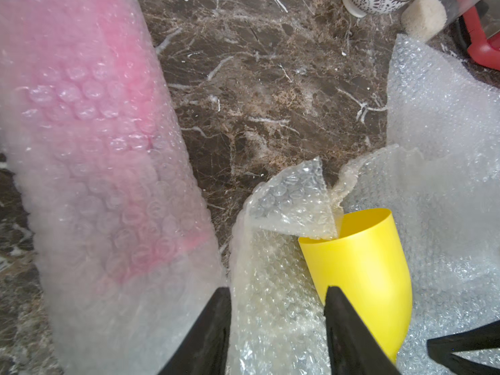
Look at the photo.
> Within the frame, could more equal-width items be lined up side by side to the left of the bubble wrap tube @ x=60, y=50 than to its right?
no
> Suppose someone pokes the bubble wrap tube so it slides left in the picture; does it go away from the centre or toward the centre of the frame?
away from the centre
